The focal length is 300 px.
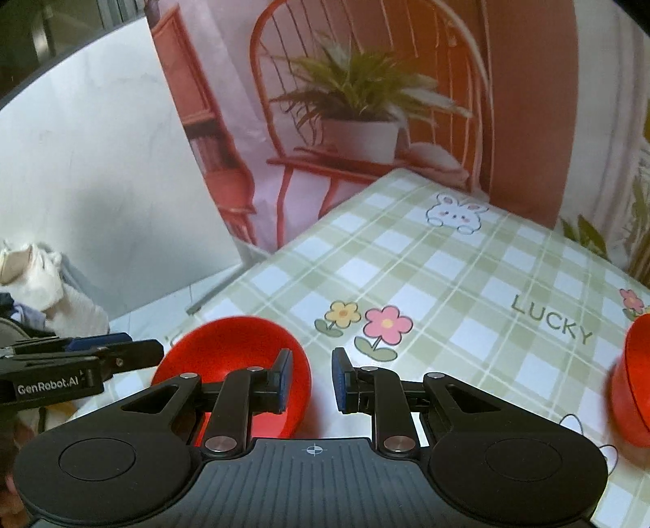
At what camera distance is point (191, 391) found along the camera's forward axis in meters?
0.077

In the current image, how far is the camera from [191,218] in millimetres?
1036

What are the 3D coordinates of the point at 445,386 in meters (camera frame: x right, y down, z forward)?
(0.040, 0.031, 0.080)

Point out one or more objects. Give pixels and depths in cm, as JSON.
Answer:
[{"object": "bench", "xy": [467, 260], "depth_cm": 29.6}]

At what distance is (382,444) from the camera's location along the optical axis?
0.182 ft

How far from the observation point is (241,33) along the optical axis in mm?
403

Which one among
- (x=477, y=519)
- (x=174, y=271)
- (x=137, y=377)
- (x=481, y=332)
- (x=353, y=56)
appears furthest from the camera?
(x=174, y=271)

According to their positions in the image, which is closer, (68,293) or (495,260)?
(495,260)

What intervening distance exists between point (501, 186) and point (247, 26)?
0.497m

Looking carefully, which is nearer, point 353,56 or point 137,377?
point 137,377

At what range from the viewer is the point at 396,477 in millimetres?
46

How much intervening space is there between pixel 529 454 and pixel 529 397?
198 mm

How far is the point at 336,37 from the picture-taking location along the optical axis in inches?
13.14

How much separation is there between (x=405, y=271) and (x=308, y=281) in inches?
3.99

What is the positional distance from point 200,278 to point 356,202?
954mm

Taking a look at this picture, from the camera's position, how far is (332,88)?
16.55 inches

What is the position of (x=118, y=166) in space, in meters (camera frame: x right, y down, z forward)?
(-0.642, -0.392, 0.821)

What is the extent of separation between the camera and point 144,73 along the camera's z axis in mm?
667
